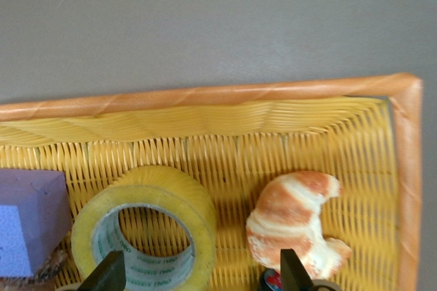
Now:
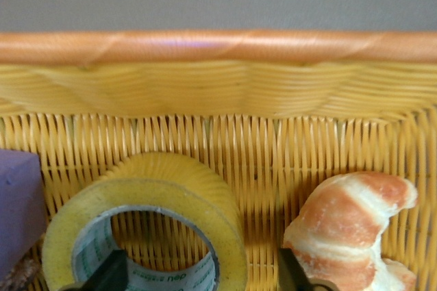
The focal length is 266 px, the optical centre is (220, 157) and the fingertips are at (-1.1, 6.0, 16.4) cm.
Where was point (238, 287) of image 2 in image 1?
[209, 260]
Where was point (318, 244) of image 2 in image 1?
[267, 226]
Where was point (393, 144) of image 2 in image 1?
[324, 149]
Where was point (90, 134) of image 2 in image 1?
[100, 155]
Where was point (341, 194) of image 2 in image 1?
[280, 188]
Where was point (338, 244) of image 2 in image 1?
[280, 225]
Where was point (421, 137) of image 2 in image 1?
[340, 144]
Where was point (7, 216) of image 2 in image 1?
[45, 216]
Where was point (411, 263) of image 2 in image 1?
[349, 241]
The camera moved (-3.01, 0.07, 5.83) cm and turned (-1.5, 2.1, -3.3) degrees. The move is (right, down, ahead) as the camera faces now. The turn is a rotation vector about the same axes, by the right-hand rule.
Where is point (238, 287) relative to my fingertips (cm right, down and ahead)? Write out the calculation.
Same point in image 1: (209, 260)
Lens distortion: small
With the camera's turn undone = (209, 260) rotated by (1.5, -2.1, 3.3) degrees = (194, 251)
Disparity in x = 194 - 238 = -44 px
Pixels from centre = 194 - 220 = -26 px
Depth = (focal length * move right - pixels from centre * move ahead) / disparity = (266 * (-3.01) - (-26) * 5.83) / (-44) = (-800.66 - (-151.58)) / (-44) = -649.08 / (-44) = 14.8 cm
Right of the camera = (x - centre x) * depth / focal length = (238 - 220) * 14.8 / 266 = 1.0 cm
Down from the camera = (y - centre y) * depth / focal length = (287 - 157) * 14.8 / 266 = 7.2 cm
From the fingertips = (right, down, depth) - fingertips = (1.0, 7.2, 14.8) - (-1.1, 6.0, 16.4) = (2.1, 1.2, -1.6) cm
Between the fingers? maybe
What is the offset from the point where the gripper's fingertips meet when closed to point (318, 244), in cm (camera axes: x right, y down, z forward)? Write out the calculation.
Same point in image 1: (267, 226)
Lens distortion: small
With the camera's turn undone = (267, 226) rotated by (1.5, -2.1, 3.3) degrees = (253, 221)
Disparity in x = 253 - 318 = -65 px
Pixels from centre = 253 - 220 = 33 px
Depth = (focal length * move right - pixels from centre * move ahead) / disparity = (266 * (-3.01) - 33 * 5.83) / (-65) = (-800.66 - 192.39) / (-65) = -993.05 / (-65) = 15.3 cm
Right of the camera = (x - centre x) * depth / focal length = (318 - 220) * 15.3 / 266 = 5.6 cm
Down from the camera = (y - centre y) * depth / focal length = (244 - 157) * 15.3 / 266 = 5.0 cm
From the fingertips = (right, down, depth) - fingertips = (5.6, 5.0, 15.3) - (-1.1, 6.0, 16.4) = (6.7, -1.0, -1.1) cm
Between the fingers? no
